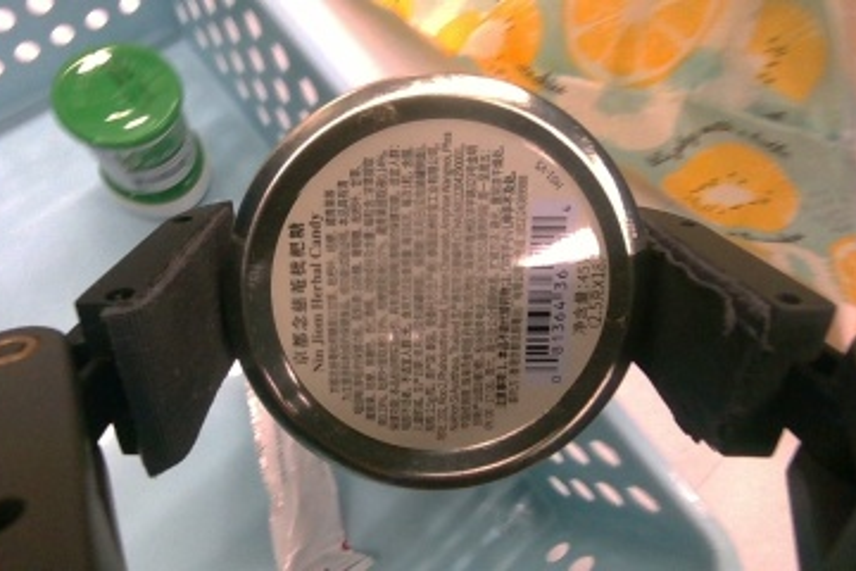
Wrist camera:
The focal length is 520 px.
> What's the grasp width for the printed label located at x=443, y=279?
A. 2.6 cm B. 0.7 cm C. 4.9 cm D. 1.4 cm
C
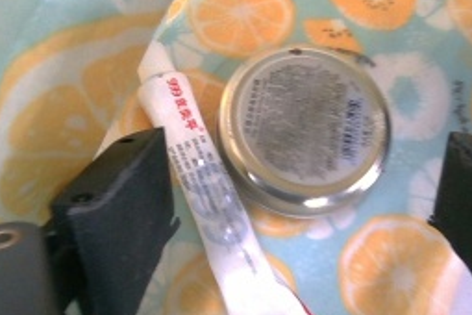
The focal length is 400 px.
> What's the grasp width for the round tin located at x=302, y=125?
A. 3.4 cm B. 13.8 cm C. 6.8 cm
C
